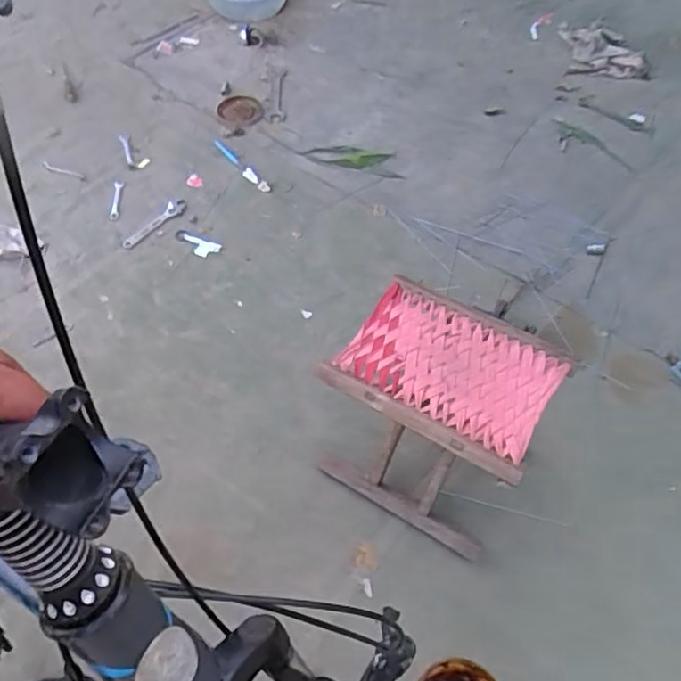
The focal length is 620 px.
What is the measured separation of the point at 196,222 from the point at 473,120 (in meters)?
0.725

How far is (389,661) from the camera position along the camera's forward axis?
65.3 centimetres

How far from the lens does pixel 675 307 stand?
4.103 ft

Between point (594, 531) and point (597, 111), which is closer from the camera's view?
point (594, 531)

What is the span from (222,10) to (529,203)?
1086 millimetres

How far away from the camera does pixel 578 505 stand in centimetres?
104.9

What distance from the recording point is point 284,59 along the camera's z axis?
5.713ft

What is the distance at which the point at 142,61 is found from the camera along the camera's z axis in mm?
1826

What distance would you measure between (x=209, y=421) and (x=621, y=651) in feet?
2.553

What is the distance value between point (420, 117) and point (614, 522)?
987 millimetres

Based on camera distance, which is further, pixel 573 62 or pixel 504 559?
pixel 573 62

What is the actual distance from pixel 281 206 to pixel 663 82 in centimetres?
100.0

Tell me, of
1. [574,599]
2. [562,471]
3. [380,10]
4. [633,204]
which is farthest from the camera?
[380,10]

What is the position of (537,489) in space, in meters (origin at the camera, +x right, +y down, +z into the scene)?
(0.337, 0.255, 1.064)

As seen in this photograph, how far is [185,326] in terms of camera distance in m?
1.300

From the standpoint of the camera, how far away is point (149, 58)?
1.828 m

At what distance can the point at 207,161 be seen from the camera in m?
1.570

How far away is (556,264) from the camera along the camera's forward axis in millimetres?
1326

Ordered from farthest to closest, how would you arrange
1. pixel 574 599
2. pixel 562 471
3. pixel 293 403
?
pixel 293 403
pixel 562 471
pixel 574 599

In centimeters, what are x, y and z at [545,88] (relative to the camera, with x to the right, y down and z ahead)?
(51.8, -63.4, 157.1)

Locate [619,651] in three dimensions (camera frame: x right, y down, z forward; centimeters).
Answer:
(42.2, 47.1, 94.5)

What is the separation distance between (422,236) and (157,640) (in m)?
1.148

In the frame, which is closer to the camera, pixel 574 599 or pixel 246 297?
pixel 574 599
